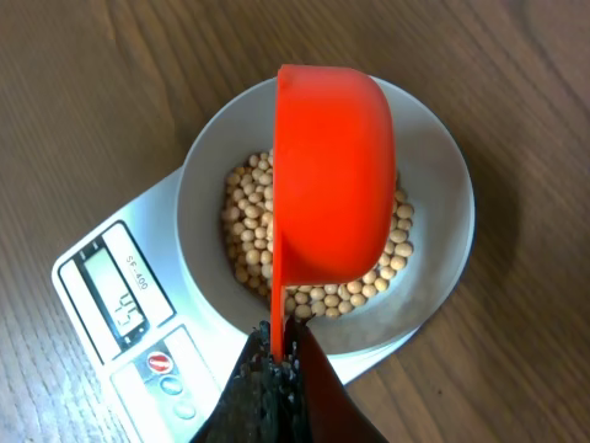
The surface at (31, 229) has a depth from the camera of 259 millimetres.
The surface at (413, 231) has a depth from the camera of 195 millimetres.
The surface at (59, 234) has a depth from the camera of 257 millimetres.
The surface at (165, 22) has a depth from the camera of 283 millimetres.
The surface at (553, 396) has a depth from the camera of 218 millimetres.
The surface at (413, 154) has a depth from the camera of 182 millimetres.
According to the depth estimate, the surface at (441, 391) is 223 millimetres from the camera.
